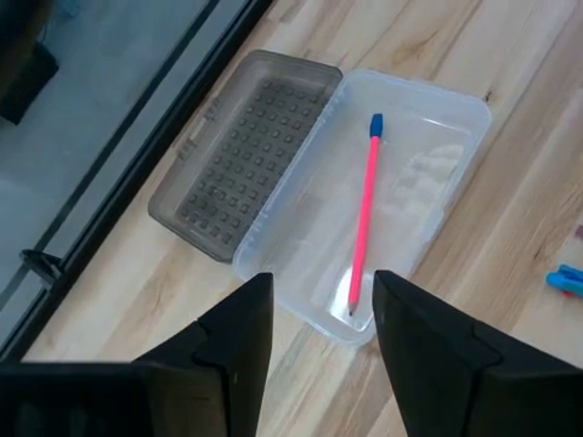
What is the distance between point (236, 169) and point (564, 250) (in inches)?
11.77

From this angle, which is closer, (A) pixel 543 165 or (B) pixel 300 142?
(A) pixel 543 165

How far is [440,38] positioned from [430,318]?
1.257ft

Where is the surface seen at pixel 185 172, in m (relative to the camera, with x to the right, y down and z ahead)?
(-0.117, -0.050, 0.432)

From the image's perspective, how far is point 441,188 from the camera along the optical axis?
0.326 m

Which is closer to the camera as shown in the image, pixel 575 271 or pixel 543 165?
pixel 575 271

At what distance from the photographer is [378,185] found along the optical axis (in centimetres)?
34.9

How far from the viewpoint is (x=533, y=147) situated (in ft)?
1.019

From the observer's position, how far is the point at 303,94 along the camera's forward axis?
419mm

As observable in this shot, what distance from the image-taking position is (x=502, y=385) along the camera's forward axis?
0.169ft

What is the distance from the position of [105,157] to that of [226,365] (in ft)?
7.339

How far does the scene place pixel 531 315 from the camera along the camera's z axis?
0.888ft

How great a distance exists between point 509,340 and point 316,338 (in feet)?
0.889

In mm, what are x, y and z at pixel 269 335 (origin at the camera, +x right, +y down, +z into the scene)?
(-5, 29, 96)

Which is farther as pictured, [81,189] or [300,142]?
[81,189]

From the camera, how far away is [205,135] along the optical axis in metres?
0.434

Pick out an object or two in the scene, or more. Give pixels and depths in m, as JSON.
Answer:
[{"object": "pink pencil", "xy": [363, 208], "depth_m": 0.337}]

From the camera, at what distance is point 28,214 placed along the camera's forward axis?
2.141 metres
